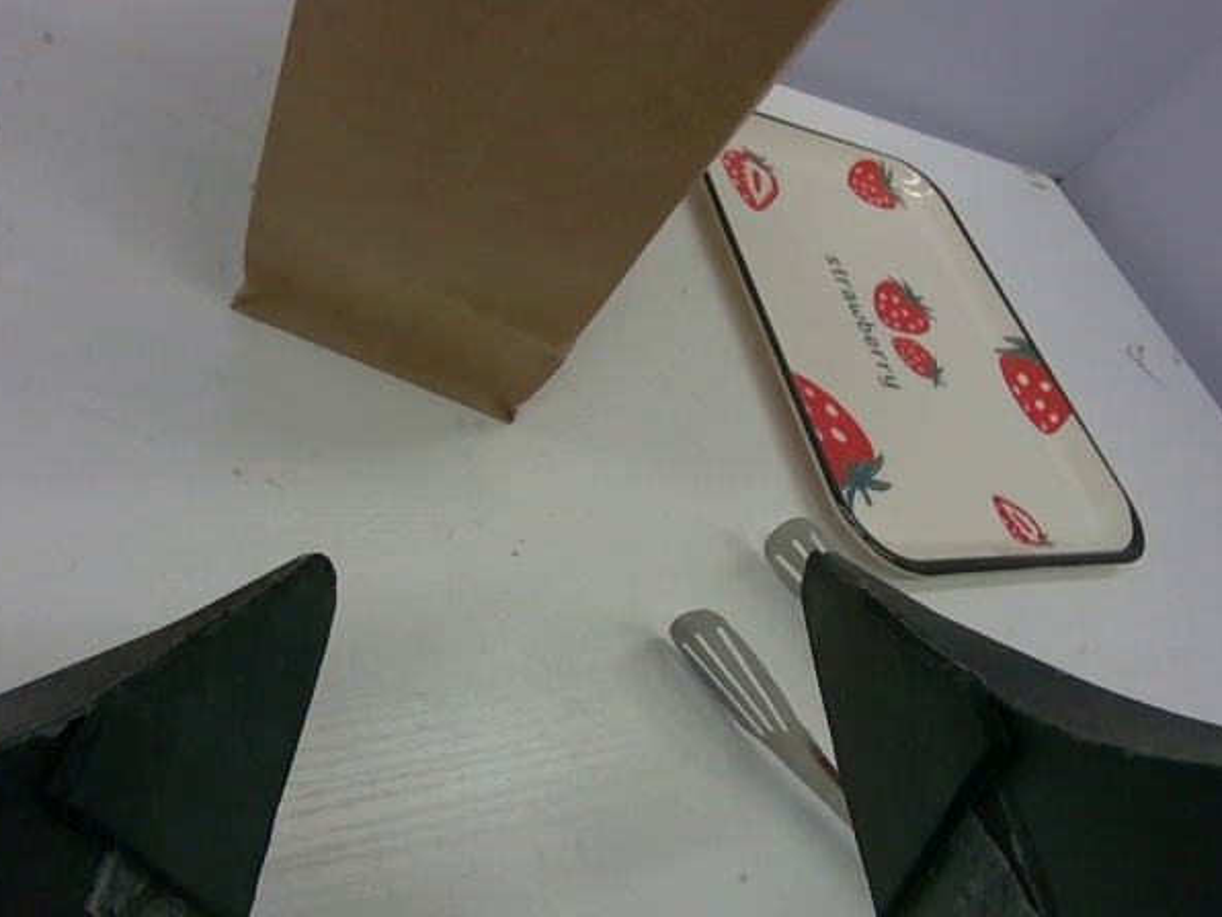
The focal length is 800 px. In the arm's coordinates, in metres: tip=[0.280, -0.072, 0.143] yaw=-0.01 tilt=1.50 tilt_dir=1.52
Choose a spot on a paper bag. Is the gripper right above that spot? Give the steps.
Paper bag: pixel (507, 101)
Where the gripper would land: (406, 750)
Offset right in the picture: about -0.025 m (as if seen from straight overhead; perspective puts the point's pixel right of the landing spot)
Offset up in the picture: about 0.139 m
Picture right, in the arm's axes = (cos(yaw), sin(yaw)) = (cos(-0.01), sin(-0.01)) = (1.000, -0.010)
Picture up, in the arm's axes = (-sin(yaw), cos(yaw)) = (0.010, 1.000)
Move = offset right * picture right + offset up * picture up = -0.025 * (1.000, -0.010) + 0.139 * (0.010, 1.000) = (-0.024, 0.139) m
New position = tip + move = (0.280, -0.072) + (-0.024, 0.139) = (0.256, 0.067) m
Distance to move = sqrt((-0.024)^2 + 0.139^2) = 0.141 m
Lined up (within 0.02 m)? 0.141 >= 0.02, so no
